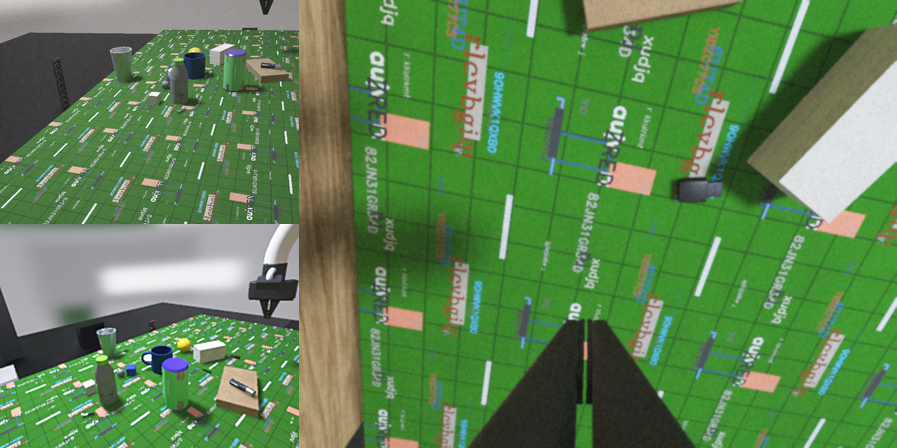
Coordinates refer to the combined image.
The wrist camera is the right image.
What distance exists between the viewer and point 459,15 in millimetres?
243

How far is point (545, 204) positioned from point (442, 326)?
0.518ft

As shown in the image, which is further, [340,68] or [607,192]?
[340,68]

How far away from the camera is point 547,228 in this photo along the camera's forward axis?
300 millimetres

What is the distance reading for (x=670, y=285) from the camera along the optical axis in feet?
1.046

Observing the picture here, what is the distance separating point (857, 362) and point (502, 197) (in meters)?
0.359

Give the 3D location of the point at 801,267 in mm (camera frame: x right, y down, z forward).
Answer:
(171, 37, 310)

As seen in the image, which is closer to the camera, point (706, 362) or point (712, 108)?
point (712, 108)

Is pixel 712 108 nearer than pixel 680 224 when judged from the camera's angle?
Yes

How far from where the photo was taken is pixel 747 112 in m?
0.263

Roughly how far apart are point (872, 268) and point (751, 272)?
100 mm

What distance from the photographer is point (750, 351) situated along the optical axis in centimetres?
34.5

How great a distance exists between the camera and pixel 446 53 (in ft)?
0.825

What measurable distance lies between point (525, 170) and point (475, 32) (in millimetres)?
98

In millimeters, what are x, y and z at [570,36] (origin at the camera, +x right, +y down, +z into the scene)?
(-18, -125, 247)

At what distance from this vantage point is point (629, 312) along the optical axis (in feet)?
1.084

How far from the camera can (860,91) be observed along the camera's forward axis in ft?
0.689
